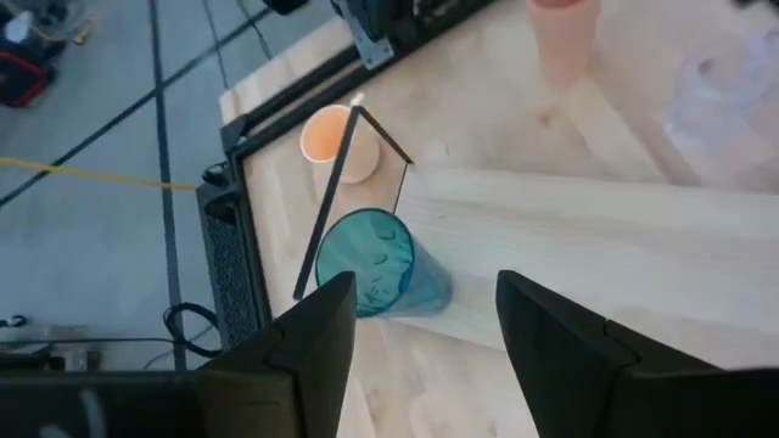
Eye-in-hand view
From the wrist camera view, is the blue cup located at (369, 245) on the gripper's left side? Return a boolean.
true
how far in front of the tool tip is the blue cup located at (369, 245), along the approach
(Unit: centimeters) No need to be exact.
Around 21 centimeters to go.
